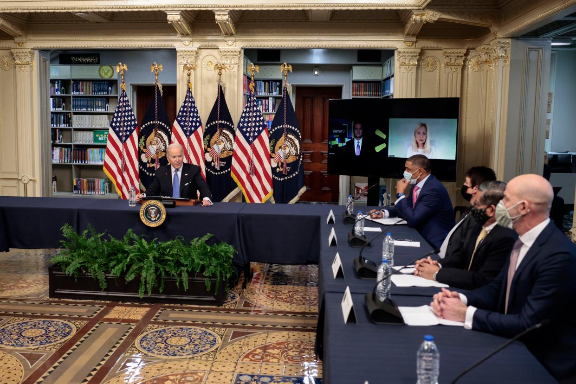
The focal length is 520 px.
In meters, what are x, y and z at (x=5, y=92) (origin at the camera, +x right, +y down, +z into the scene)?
(-4.04, -1.42, 7.39)

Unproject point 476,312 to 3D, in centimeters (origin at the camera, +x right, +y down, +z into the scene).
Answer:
(74, 47, 203)

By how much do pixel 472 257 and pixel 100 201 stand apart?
12.4ft

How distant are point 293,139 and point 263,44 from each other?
4.35 ft

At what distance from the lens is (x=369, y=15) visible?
6723mm

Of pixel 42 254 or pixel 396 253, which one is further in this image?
pixel 42 254

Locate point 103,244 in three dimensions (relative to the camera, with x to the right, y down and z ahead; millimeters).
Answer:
(-1585, 449, 4438)

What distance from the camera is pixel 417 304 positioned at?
2307 millimetres

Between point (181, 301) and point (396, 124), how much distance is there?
3407mm

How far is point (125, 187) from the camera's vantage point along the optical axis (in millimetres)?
6906

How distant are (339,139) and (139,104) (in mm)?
5656

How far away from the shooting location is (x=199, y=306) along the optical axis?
434 centimetres

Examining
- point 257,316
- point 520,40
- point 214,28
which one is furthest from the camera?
point 214,28

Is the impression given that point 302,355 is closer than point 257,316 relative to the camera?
Yes

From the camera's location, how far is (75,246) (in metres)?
4.51

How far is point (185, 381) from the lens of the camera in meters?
3.01

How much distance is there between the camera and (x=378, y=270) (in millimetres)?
2656

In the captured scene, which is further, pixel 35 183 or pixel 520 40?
pixel 35 183

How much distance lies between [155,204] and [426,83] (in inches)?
158

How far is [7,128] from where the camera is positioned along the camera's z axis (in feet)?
24.4

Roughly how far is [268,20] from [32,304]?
451 cm

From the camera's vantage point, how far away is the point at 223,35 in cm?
692

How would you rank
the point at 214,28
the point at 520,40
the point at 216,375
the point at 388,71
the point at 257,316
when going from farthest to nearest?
the point at 388,71 > the point at 214,28 > the point at 520,40 > the point at 257,316 > the point at 216,375
